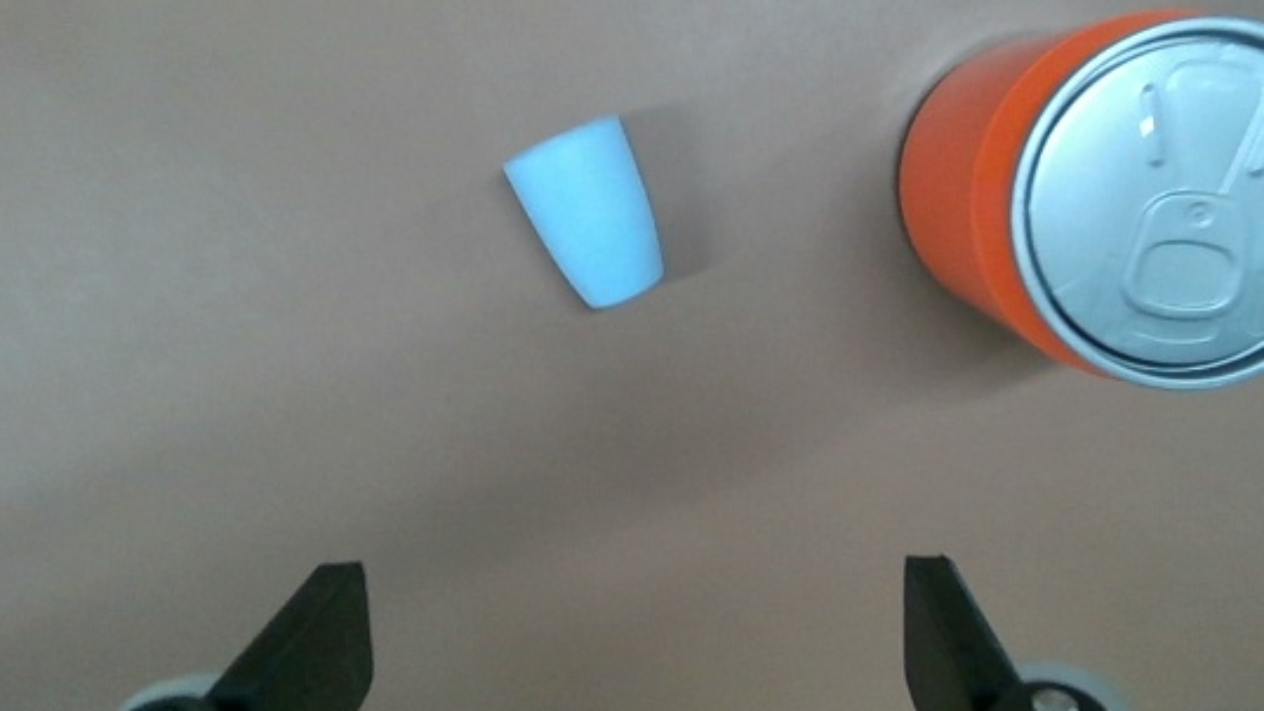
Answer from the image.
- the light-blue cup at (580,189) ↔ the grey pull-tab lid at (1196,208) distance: 0.323 m
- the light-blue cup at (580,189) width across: 0.070 m
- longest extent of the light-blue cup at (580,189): 0.108 m
